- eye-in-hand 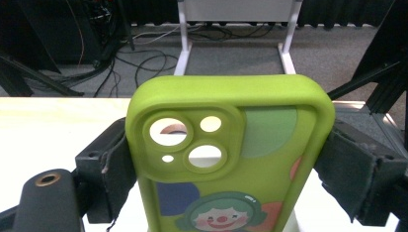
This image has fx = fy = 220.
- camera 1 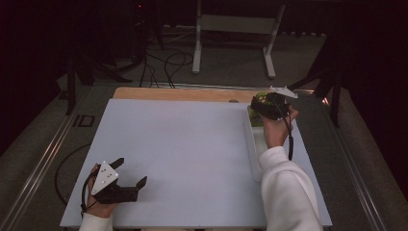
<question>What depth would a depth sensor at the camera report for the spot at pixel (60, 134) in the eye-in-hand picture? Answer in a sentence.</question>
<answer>Along the camera's viewing axis, the spot at pixel (60, 134) in the eye-in-hand picture is 31 centimetres out.</answer>
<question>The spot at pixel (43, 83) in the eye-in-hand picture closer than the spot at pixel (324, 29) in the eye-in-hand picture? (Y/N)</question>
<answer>Y</answer>
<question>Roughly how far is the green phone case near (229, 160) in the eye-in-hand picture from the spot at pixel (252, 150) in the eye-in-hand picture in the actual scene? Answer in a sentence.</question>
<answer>The distance from the green phone case near (229, 160) in the eye-in-hand picture to the spot at pixel (252, 150) in the eye-in-hand picture is 1 centimetre.</answer>
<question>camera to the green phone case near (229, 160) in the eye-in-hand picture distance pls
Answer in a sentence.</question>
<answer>The distance between the lens and the green phone case near (229, 160) in the eye-in-hand picture is 8 centimetres.</answer>
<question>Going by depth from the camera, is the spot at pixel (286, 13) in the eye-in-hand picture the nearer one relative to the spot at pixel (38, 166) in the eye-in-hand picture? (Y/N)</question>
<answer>N</answer>
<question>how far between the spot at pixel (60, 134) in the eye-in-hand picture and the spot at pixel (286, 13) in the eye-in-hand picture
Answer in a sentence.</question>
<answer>Between the spot at pixel (60, 134) in the eye-in-hand picture and the spot at pixel (286, 13) in the eye-in-hand picture, the distance is 153 centimetres.</answer>
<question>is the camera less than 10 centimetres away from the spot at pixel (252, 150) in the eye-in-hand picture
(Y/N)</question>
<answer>Y</answer>
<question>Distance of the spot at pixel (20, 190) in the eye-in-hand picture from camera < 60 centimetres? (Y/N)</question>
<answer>Y</answer>
